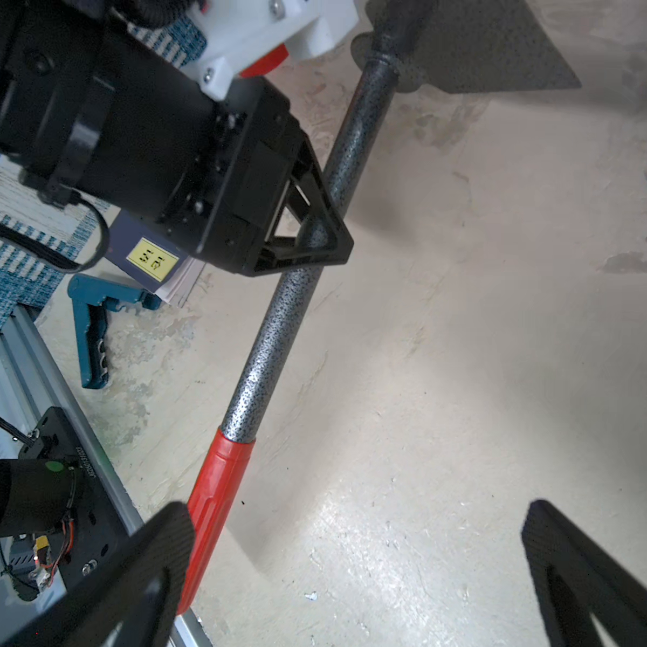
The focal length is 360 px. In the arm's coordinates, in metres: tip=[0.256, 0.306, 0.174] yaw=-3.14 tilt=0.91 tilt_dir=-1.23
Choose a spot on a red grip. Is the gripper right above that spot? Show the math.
Red grip: at (217, 483)
Spot straight below the gripper: (457, 496)
Error right in the image ~ -0.123 m
Error up in the image ~ 0.006 m
Image right, in the arm's axes = (cos(yaw), sin(yaw)) = (cos(-3.14), sin(-3.14)) = (-1.000, -0.002)
Image up, in the arm's axes = (-sin(yaw), cos(yaw)) = (0.002, -1.000)
Move = error right * image right + error up * image up = -0.123 * (-1.000, -0.002) + 0.006 * (0.002, -1.000) = (0.123, -0.006) m
Goal = tip + move = (0.256, 0.306) + (0.123, -0.006) = (0.379, 0.300) m
Distance to move = sqrt(0.123**2 + (-0.006)**2) = 0.123 m
Lined up (within 0.02 m)? 0.123 >= 0.02, so no
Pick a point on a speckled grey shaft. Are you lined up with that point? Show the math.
Speckled grey shaft: at (282, 322)
Spot straight below the gripper: (457, 496)
Error right in the image ~ -0.079 m
Error up in the image ~ 0.088 m
Image right, in the arm's axes = (cos(yaw), sin(yaw)) = (cos(-3.14), sin(-3.14)) = (-1.000, -0.002)
Image up, in the arm's axes = (-sin(yaw), cos(yaw)) = (0.002, -1.000)
Move = error right * image right + error up * image up = -0.079 * (-1.000, -0.002) + 0.088 * (0.002, -1.000) = (0.079, -0.088) m
Goal = tip + move = (0.256, 0.306) + (0.079, -0.088) = (0.335, 0.218) m
Distance to move = sqrt(0.079**2 + (-0.088)**2) = 0.118 m
Lined up (within 0.02 m)? 0.118 >= 0.02, so no
